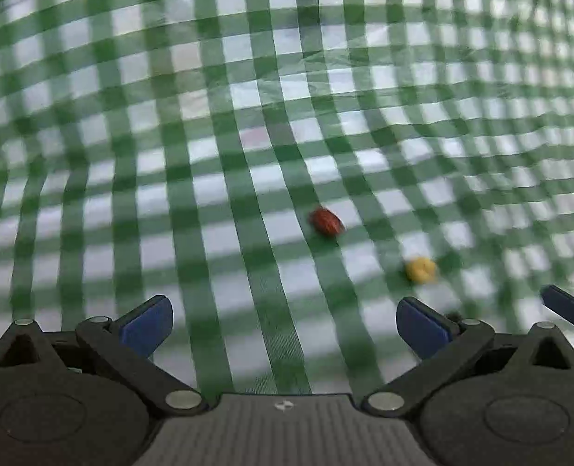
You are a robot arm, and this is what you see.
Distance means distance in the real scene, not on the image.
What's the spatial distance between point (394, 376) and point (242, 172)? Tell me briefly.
Estimated: 25.4 cm.
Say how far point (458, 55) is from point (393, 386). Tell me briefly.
About 50.6 cm.
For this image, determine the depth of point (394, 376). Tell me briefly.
Roughly 26.6 cm from the viewpoint.
